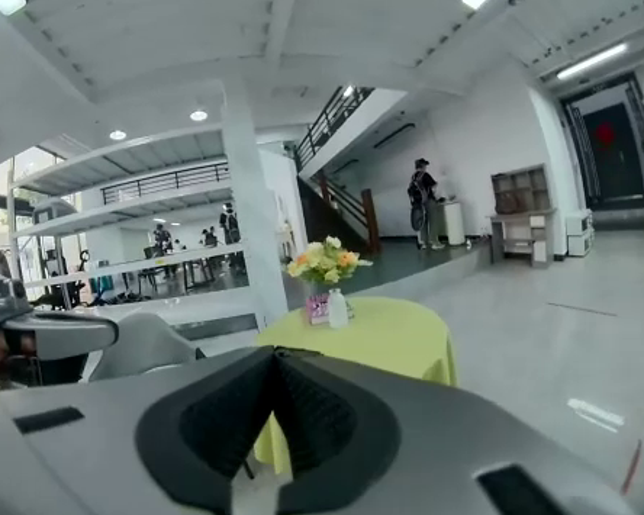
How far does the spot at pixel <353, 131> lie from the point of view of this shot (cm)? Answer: around 414.6 cm
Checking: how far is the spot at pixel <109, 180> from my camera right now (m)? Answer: around 1.390 m
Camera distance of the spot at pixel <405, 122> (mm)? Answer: around 4109 mm
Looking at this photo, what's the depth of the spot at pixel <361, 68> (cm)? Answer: around 213.4 cm
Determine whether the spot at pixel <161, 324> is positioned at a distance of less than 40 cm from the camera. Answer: no
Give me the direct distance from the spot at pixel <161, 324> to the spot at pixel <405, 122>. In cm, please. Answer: around 519.0 cm
